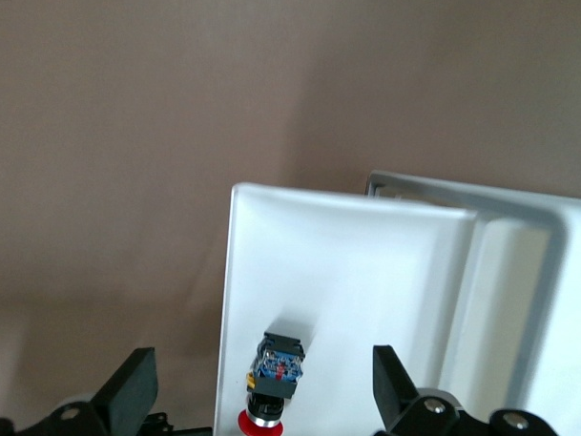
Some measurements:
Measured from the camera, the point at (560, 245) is 23 centimetres away.
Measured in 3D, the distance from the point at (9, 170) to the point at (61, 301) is 16 centimetres.
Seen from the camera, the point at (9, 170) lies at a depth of 39 centimetres.
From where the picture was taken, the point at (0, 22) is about 36 centimetres away.
